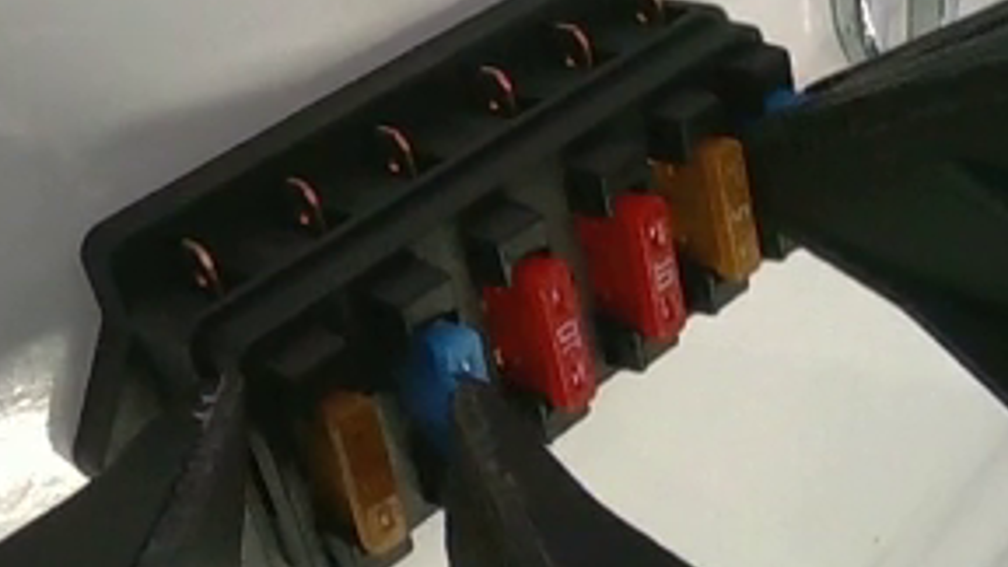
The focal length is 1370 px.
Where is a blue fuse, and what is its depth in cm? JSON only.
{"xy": [449, 355], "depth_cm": 15.0}
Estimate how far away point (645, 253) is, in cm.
16.9
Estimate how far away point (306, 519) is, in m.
0.155
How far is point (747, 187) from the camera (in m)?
0.181
